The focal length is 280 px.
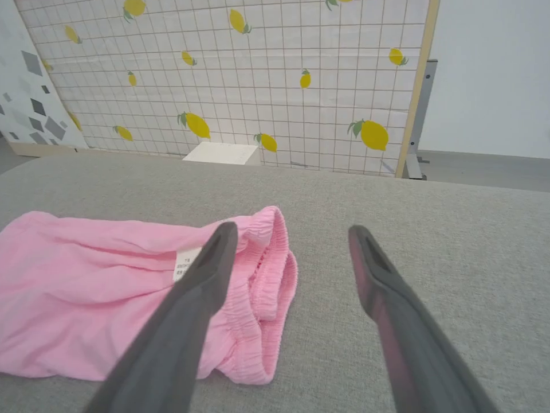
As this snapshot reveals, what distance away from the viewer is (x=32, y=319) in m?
0.206

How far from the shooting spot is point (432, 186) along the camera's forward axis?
13.81 inches

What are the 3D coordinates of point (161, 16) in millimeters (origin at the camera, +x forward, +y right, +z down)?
(789, -318, -534)

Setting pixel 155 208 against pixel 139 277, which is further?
pixel 155 208

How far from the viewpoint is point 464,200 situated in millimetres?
318

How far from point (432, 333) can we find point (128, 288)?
0.714ft

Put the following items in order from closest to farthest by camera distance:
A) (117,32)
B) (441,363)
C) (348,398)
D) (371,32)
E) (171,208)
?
(441,363), (348,398), (171,208), (371,32), (117,32)

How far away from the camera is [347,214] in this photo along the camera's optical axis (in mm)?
308

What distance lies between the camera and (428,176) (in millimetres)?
952

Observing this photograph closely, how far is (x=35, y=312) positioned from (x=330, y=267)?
0.760 ft

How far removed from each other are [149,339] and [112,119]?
123.6 centimetres

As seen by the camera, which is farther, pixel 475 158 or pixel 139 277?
pixel 475 158

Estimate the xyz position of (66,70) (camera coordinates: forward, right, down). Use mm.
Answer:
(1002, -744, -487)

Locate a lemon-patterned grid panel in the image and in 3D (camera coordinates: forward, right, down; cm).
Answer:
[259,80], at (82.1, -4.3, -36.6)

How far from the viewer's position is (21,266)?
0.799ft

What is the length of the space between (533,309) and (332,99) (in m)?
0.696

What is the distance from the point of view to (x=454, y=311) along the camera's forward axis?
20.7cm

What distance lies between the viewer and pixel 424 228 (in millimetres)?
281
